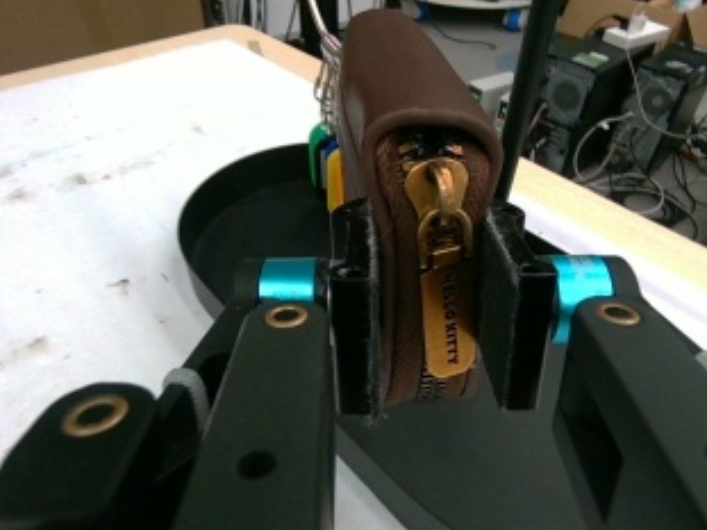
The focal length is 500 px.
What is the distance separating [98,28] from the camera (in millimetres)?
1655

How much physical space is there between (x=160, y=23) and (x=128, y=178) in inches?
66.12

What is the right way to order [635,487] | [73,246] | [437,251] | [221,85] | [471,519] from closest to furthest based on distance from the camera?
1. [635,487]
2. [437,251]
3. [471,519]
4. [73,246]
5. [221,85]

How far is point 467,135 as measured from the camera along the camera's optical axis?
0.098 meters

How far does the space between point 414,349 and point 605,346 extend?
48 millimetres

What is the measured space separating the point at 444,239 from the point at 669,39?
231.9cm

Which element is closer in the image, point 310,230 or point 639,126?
point 310,230

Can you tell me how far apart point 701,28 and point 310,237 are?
2344mm

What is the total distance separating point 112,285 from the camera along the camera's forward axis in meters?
0.284

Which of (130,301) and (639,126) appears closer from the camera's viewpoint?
(130,301)

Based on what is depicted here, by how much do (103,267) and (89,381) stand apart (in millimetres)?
80

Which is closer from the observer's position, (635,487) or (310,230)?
(635,487)

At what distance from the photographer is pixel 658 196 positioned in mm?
1425

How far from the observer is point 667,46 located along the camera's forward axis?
1.453 m

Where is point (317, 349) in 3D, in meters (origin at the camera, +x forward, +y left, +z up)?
(0.067, 0.005, -0.011)

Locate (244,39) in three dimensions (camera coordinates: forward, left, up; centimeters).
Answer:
(57.7, 12.4, 25.9)

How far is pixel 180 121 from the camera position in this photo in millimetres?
424

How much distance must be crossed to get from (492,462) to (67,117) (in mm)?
425

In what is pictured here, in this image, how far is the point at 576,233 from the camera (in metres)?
0.333

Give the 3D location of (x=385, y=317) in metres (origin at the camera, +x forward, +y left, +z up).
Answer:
(0.105, -0.007, -0.011)

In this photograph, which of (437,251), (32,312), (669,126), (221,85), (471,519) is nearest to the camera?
(437,251)

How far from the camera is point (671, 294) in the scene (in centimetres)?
27.9

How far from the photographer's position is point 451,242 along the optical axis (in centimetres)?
9.9
